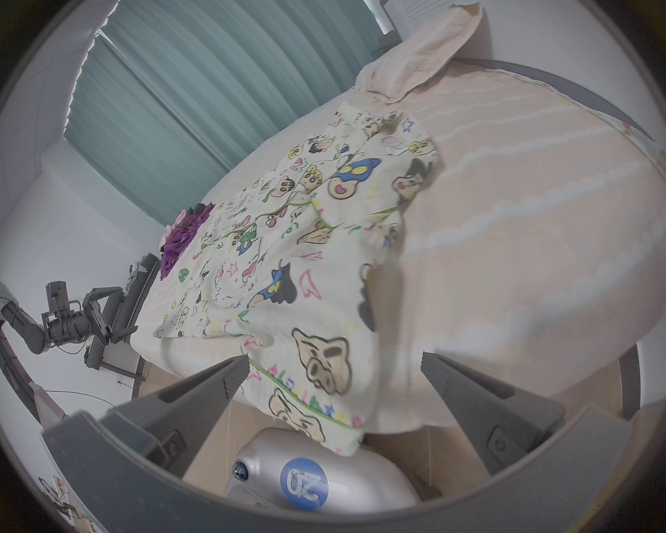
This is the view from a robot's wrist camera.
Check which of the surface at (423, 294) and the surface at (233, 141) is farther from the camera. Seen from the camera, of the surface at (423, 294) and the surface at (233, 141) the further one is the surface at (233, 141).
How much farther off is the surface at (486, 169) than the surface at (429, 341)? Depth-wise, the surface at (486, 169) exceeds the surface at (429, 341) by 3.3 cm.
Work out whether the surface at (385, 295) or the surface at (264, 126) is the more distant one. Comparing how far the surface at (385, 295) and the surface at (264, 126) are from the camera, the farther is the surface at (264, 126).
